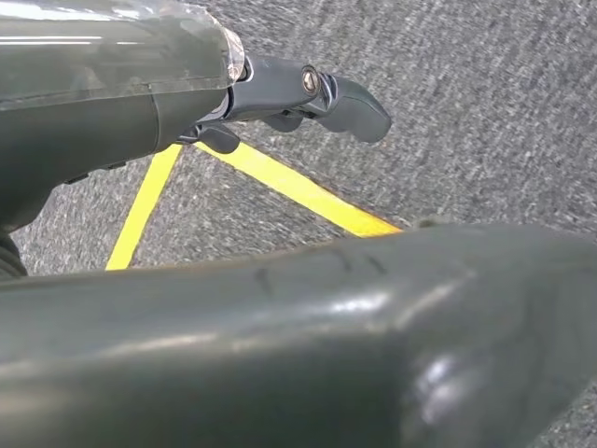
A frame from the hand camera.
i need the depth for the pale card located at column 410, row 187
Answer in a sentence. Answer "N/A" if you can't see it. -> N/A
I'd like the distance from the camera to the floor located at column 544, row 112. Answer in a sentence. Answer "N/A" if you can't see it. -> Looking through the camera, the floor located at column 544, row 112 is about 21.1 cm away.
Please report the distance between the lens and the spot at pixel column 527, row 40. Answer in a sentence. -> The image puts the spot at pixel column 527, row 40 at a depth of 21.0 cm.
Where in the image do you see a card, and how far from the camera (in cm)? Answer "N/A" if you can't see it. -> N/A
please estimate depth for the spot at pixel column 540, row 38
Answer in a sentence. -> Measured from the camera, the spot at pixel column 540, row 38 is 20.8 cm away.
